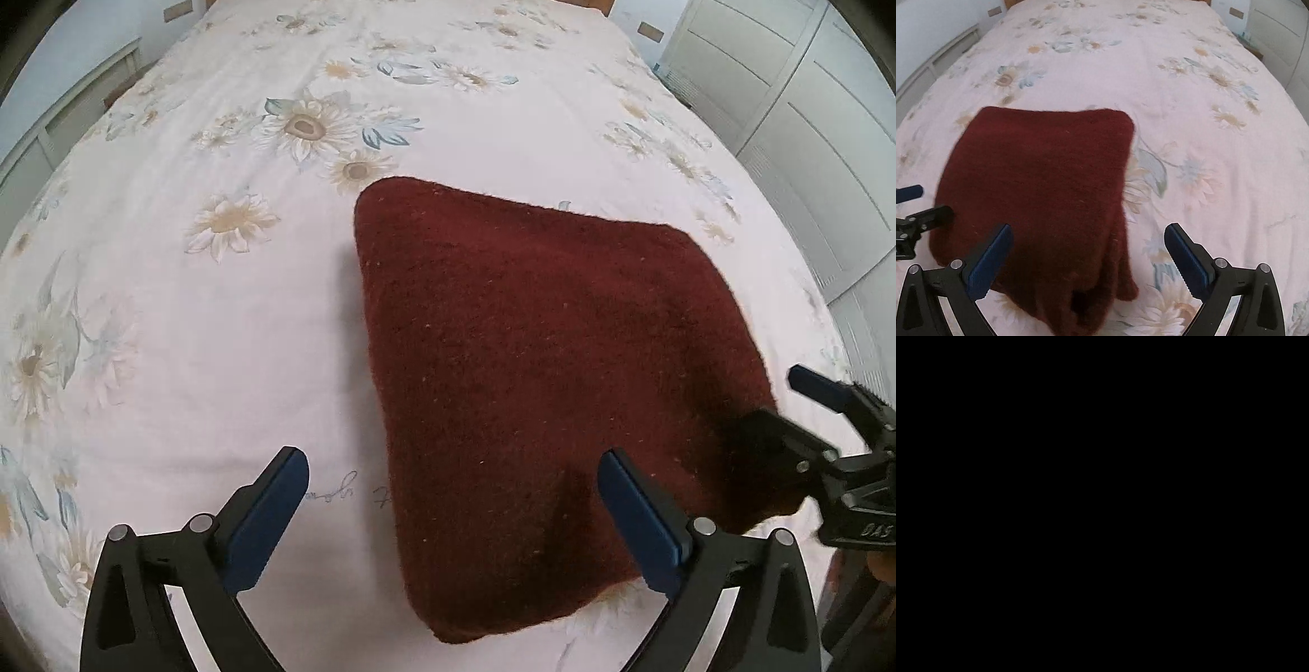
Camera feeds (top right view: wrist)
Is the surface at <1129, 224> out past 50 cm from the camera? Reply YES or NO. NO
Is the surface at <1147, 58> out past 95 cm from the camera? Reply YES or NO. NO
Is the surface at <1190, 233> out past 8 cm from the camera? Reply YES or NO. YES
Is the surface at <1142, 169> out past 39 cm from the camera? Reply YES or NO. NO
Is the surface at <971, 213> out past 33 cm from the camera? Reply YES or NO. NO
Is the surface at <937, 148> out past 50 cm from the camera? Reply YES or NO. NO
